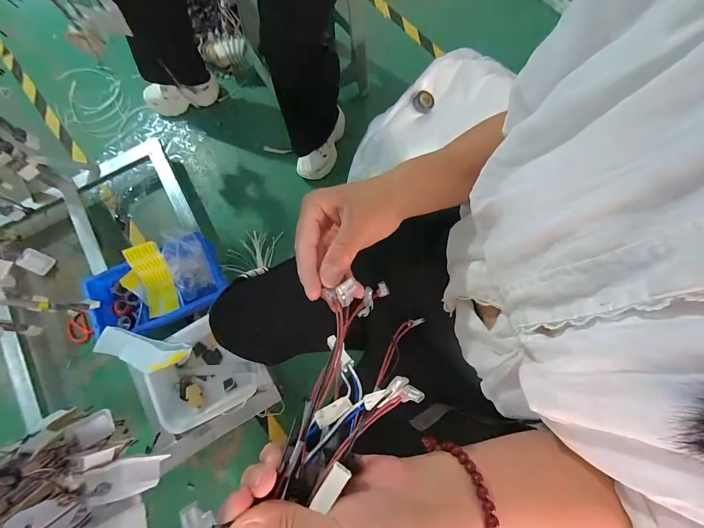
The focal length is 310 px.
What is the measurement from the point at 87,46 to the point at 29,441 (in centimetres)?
93.3

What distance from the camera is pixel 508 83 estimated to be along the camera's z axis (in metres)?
0.84

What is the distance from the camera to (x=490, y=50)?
155.6 centimetres

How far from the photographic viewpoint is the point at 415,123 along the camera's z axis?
2.698ft

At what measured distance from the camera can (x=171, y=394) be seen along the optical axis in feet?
2.96

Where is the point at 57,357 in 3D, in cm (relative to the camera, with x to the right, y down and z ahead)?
(-95.2, 30.4, 100.1)

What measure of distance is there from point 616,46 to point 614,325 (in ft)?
0.51

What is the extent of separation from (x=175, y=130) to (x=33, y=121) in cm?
49.6

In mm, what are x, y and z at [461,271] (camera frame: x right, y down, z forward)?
(122, 8, 343)

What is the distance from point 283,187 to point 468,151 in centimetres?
91.1

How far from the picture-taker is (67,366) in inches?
39.54

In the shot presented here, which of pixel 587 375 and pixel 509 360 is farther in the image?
pixel 509 360

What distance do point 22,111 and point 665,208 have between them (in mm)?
1774

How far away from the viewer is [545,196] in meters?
0.21

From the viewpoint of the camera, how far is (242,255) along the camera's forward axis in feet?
3.46

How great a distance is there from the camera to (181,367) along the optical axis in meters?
0.93

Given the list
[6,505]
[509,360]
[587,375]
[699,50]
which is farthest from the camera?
[6,505]

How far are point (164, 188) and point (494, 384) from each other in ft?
3.83

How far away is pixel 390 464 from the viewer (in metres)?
0.21

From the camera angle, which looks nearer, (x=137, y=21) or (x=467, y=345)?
(x=467, y=345)

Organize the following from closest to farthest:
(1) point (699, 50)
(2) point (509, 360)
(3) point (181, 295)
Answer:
(1) point (699, 50), (2) point (509, 360), (3) point (181, 295)

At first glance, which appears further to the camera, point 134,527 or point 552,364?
point 134,527

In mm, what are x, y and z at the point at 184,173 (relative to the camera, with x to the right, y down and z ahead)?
(-601, -323, 1108)
